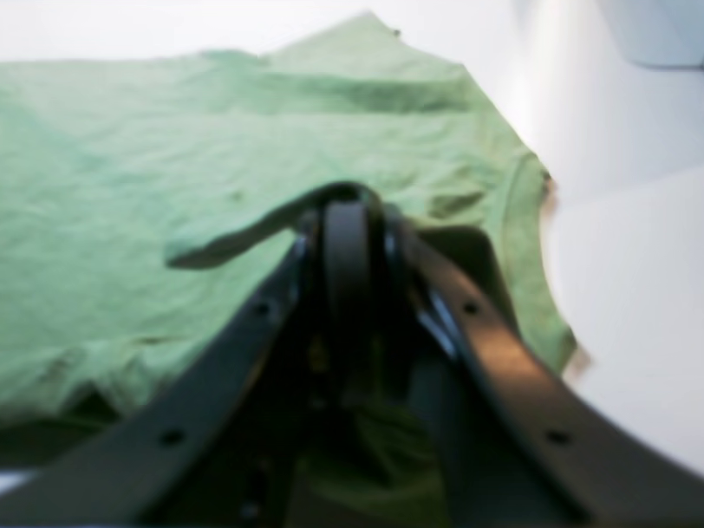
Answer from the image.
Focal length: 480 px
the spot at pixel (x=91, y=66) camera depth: 48 cm.
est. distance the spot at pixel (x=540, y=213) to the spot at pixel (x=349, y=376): 25 cm.
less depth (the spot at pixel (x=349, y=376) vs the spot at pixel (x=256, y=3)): The spot at pixel (x=349, y=376).
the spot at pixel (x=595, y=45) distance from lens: 45 cm.
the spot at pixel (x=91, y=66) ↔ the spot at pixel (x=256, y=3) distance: 20 cm.
